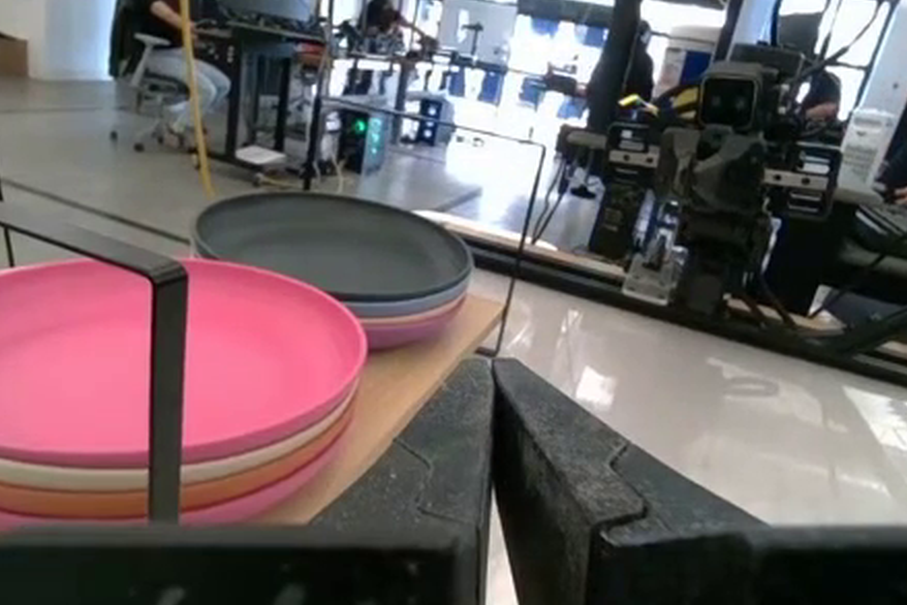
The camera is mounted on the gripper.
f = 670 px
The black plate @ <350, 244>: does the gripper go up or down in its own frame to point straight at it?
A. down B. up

A

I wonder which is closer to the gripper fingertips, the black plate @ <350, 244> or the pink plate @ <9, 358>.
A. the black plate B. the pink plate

B

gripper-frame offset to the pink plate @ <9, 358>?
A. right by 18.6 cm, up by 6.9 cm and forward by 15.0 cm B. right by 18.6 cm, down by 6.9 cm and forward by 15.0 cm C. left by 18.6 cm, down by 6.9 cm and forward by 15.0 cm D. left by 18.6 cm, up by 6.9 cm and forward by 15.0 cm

C

